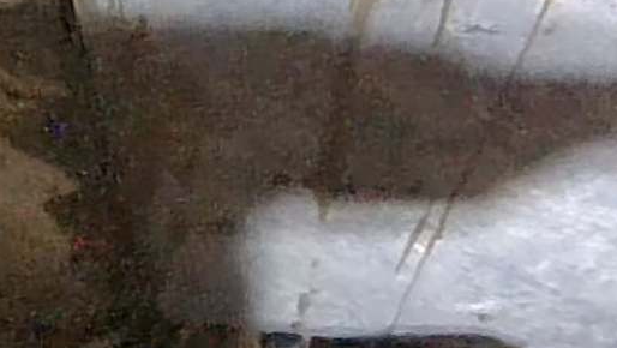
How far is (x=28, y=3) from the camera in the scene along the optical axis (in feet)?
1.60

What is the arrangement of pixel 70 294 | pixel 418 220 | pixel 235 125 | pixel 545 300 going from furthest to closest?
1. pixel 70 294
2. pixel 545 300
3. pixel 418 220
4. pixel 235 125

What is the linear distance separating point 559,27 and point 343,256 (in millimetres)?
319

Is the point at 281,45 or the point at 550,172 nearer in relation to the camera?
the point at 281,45

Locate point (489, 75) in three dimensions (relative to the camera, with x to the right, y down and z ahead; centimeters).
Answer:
(9.6, -5.2, 46.8)

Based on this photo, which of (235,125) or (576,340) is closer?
(235,125)

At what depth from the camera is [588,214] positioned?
0.61 m

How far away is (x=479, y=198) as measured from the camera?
0.60m

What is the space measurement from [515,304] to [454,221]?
0.17 m

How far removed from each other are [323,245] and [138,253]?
0.24 m

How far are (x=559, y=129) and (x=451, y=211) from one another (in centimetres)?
12.5

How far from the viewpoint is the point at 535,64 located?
18.00 inches

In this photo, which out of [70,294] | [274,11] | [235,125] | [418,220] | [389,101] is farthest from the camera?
[70,294]

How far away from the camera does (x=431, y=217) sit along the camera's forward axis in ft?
2.05

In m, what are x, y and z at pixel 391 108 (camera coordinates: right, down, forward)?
(0.048, -0.038, 0.508)

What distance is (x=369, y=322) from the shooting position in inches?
32.55

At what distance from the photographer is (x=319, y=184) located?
0.59m

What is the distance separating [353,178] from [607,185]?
165 millimetres

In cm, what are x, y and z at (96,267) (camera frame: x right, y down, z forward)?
(-20.4, 9.0, 83.3)

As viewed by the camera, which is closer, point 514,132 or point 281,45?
point 281,45

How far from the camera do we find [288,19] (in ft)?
1.46

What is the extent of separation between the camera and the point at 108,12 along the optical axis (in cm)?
44.3

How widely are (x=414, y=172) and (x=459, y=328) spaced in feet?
0.97
